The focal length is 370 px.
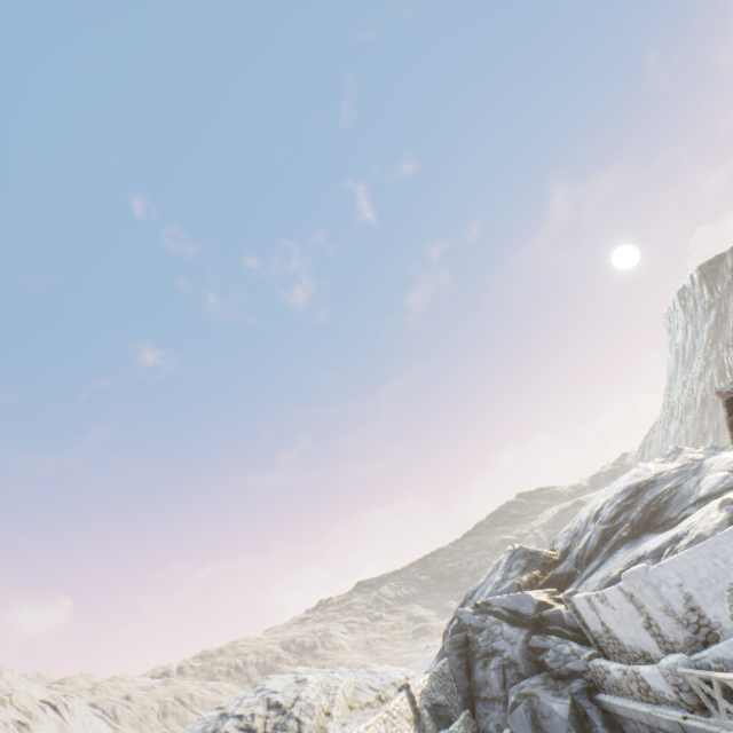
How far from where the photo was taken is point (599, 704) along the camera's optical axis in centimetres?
1443

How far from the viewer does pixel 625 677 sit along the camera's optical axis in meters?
12.5

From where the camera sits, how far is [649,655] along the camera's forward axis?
1232cm

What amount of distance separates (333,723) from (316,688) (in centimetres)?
368

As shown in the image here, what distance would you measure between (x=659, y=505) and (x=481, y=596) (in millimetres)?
13086

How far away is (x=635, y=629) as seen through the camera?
12.6 m

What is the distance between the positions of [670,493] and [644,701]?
1567cm

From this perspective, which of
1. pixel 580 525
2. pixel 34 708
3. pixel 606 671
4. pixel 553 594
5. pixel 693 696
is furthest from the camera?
pixel 34 708

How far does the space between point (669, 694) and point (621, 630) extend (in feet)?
9.52

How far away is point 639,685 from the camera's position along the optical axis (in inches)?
467

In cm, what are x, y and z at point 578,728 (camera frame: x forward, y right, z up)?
(1411, 818, -1396)

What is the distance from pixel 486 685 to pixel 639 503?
15.3 metres

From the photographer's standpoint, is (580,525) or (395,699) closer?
(395,699)

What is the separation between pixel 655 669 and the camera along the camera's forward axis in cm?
1081

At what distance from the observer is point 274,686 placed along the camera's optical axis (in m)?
23.3

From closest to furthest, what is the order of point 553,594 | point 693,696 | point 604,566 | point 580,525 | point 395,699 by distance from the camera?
point 693,696 < point 395,699 < point 553,594 < point 604,566 < point 580,525

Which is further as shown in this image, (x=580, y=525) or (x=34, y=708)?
(x=34, y=708)

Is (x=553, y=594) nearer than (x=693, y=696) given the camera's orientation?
No

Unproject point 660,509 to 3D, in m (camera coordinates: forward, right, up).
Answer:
(23.11, 18.52, -8.99)

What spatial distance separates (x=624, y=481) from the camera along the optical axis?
2811 cm

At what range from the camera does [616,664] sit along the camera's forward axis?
520 inches

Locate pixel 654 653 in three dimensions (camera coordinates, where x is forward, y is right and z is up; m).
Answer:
(12.05, 9.47, -9.44)

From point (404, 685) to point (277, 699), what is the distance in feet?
28.4
